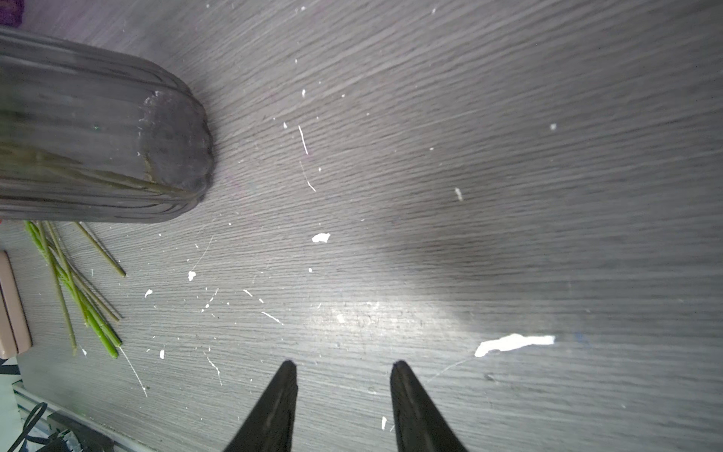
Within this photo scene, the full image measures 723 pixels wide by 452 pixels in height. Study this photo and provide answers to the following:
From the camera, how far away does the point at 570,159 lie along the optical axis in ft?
0.334

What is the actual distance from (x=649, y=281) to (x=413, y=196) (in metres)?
0.096

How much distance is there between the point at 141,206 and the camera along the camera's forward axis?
6.54 inches

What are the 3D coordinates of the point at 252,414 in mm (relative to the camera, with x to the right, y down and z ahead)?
(-27, 47, 68)

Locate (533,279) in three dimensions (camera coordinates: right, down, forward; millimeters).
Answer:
(81, 22, 113)

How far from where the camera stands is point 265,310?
191 millimetres

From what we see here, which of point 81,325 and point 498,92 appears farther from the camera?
point 81,325

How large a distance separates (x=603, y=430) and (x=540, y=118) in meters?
0.129

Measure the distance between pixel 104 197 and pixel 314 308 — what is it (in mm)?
139

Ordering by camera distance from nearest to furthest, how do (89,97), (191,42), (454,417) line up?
(454,417) → (89,97) → (191,42)

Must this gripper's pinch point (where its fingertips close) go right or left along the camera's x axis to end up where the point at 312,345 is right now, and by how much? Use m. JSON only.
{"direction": "left", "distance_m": 0.028}

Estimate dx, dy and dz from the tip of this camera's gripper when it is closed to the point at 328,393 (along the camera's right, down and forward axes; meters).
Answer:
(-0.017, 0.056, 0.081)

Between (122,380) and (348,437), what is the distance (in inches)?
12.99

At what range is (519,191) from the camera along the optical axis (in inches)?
4.37

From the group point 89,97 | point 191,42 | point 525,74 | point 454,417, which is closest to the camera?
point 454,417

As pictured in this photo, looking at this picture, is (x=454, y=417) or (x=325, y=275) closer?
(x=454, y=417)

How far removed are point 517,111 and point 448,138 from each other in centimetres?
2.8

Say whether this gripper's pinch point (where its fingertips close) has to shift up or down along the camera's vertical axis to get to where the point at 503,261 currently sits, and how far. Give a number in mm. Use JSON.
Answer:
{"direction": "up", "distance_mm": 36}

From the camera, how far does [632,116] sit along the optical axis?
9.3 cm

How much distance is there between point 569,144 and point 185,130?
212mm

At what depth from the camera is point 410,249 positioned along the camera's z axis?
13.6 cm

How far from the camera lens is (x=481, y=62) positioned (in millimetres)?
110

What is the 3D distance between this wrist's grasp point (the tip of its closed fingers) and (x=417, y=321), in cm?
5.7

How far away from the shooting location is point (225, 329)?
8.45 inches

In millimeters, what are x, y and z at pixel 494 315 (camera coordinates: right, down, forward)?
(69, 40, 123)

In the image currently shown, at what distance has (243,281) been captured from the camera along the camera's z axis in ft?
0.646
